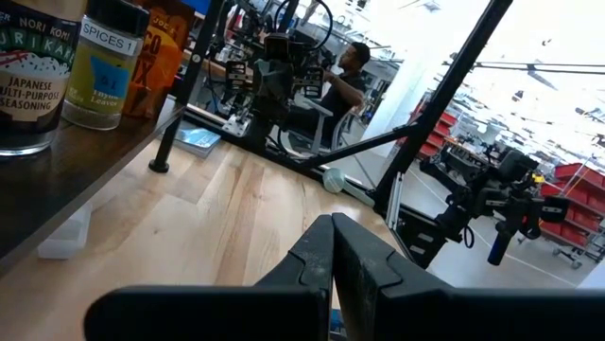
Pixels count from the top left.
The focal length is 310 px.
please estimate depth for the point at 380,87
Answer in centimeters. About 486 cm from the camera.
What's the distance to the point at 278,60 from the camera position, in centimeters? 58 cm, roughly.
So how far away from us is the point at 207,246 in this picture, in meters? Around 0.37 m.
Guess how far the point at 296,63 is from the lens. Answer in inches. I'd estimate 24 in.
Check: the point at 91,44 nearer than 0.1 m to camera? No.
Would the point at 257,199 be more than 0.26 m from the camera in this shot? Yes.
